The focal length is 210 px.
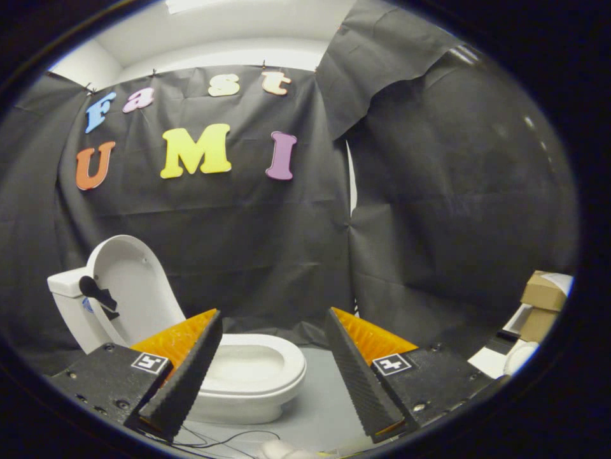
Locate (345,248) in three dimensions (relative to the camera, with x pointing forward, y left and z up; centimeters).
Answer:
(113.4, -22.5, -12.3)

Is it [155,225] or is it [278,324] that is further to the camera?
[278,324]

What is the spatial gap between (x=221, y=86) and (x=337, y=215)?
117.9 centimetres

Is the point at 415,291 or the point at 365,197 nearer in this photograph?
the point at 415,291

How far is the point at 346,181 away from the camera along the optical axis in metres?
1.06

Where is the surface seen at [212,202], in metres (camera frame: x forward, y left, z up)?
(0.978, 0.475, 0.164)

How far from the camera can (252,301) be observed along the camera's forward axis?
1134 millimetres

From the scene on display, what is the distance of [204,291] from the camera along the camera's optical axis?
1032mm

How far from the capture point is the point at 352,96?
76.5 centimetres

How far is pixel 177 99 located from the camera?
809mm

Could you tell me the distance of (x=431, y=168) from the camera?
55.7cm

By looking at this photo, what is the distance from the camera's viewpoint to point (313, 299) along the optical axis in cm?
117.2

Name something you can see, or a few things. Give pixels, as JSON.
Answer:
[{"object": "white toilet", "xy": [247, 376]}, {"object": "grey floor", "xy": [321, 395]}, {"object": "white tank", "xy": [69, 299]}]

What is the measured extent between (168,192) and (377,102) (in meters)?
1.12

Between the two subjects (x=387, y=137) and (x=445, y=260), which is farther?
(x=387, y=137)

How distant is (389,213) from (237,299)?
97.1 centimetres

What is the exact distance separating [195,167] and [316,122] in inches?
29.85

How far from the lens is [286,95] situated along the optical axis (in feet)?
3.38
